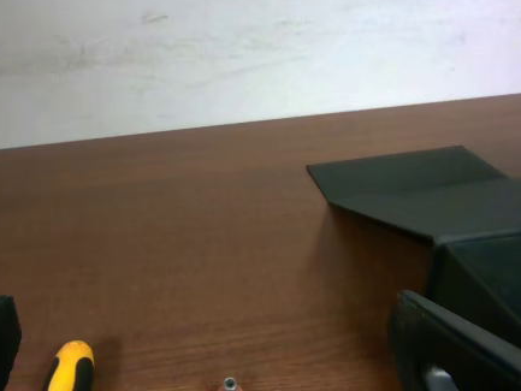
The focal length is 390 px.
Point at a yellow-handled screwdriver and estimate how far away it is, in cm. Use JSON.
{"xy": [80, 356], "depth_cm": 24.9}
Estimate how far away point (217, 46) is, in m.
0.580
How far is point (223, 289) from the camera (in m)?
0.328
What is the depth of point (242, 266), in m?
0.349
